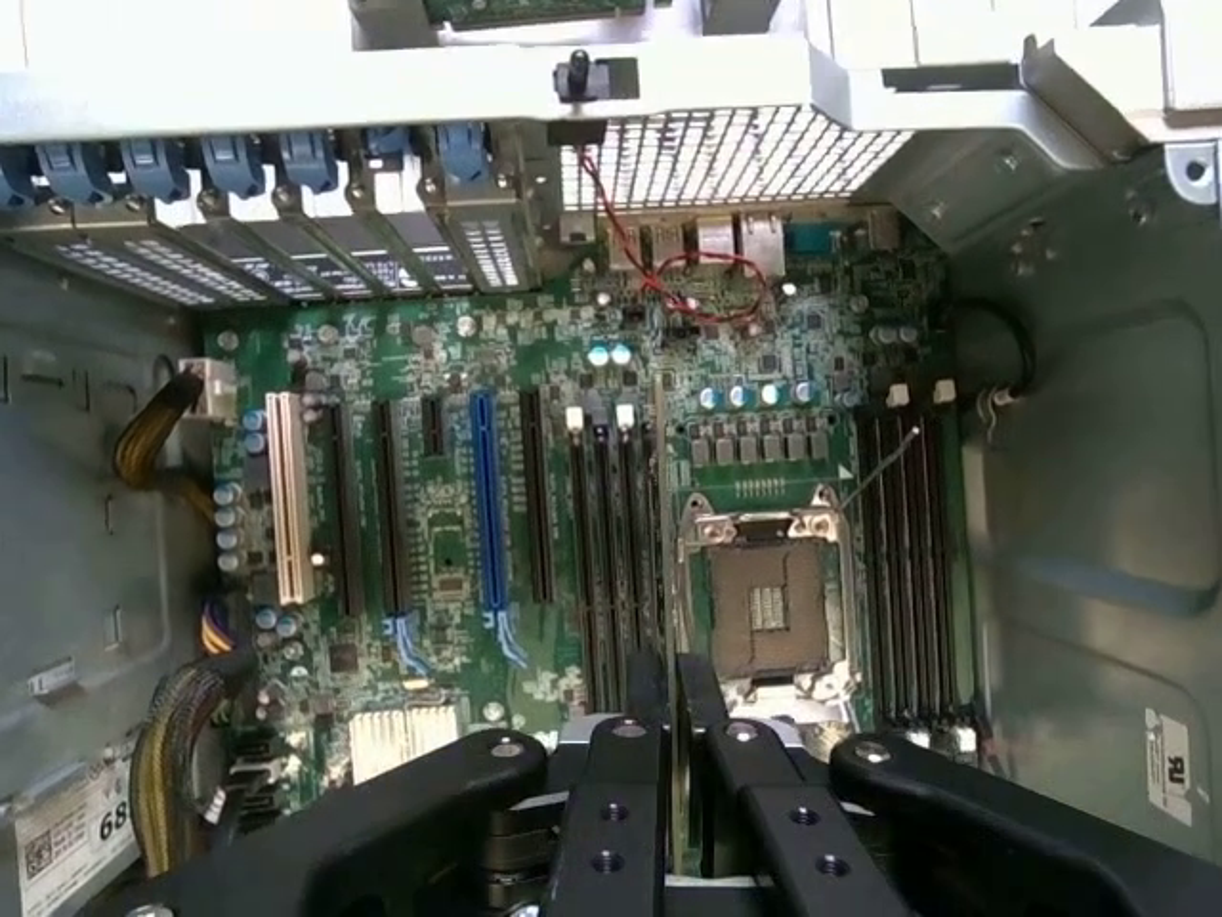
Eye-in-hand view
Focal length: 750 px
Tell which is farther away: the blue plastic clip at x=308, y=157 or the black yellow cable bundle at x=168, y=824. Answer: The black yellow cable bundle
